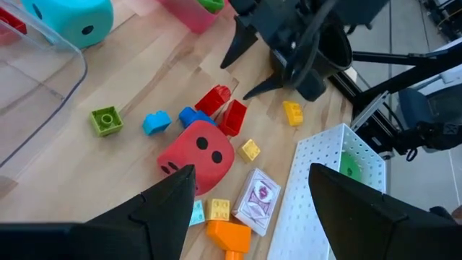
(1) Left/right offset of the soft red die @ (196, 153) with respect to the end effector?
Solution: Probably 5.8 cm to the left.
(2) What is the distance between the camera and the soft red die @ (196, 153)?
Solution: That's 30.4 cm.
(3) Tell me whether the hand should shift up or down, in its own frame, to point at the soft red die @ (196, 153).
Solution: It's down.
